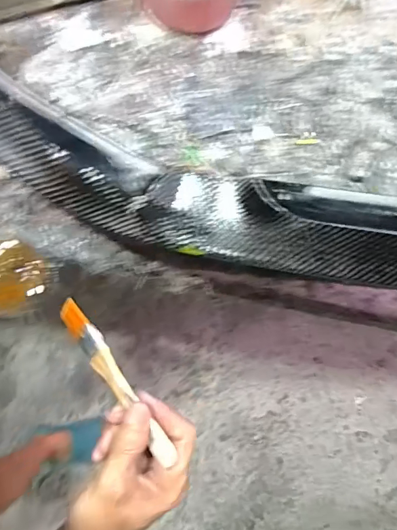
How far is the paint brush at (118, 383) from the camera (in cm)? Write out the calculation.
Edges: (65, 301), (172, 466)
Real span across the line of sight ≈ 14.7 cm
Span in pixels = √((172 − 65)² + (466 − 301)²) = 197 px
Focal length ≈ 420 px
Depth = focal length × real span ÷ span in pixels = 420 × 14.7 ÷ 197 = 31.3 cm
